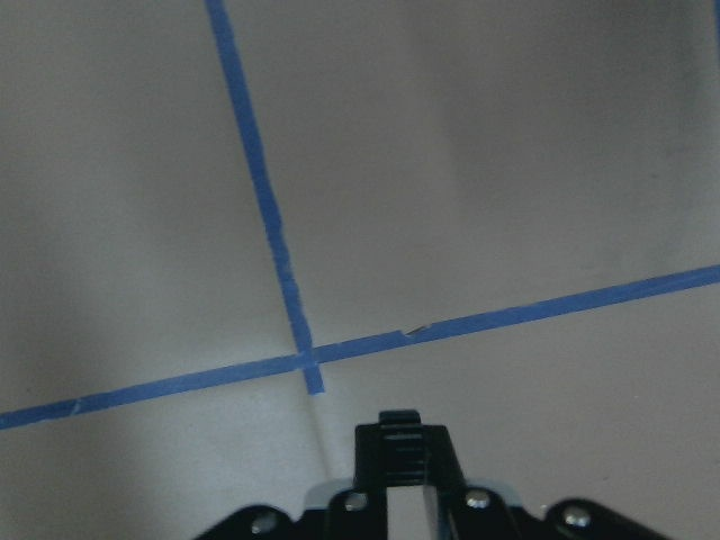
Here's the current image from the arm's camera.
(1) From this vantage point, how far off is the point at (x=591, y=144)? I need it in millimetres.
Solution: 269 mm
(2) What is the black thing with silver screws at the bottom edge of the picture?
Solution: Part of a gripper
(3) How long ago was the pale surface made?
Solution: I can't tell the surface's age from this photo.
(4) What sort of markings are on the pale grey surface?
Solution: It has straight blue lines running across it, two of which cross each other.
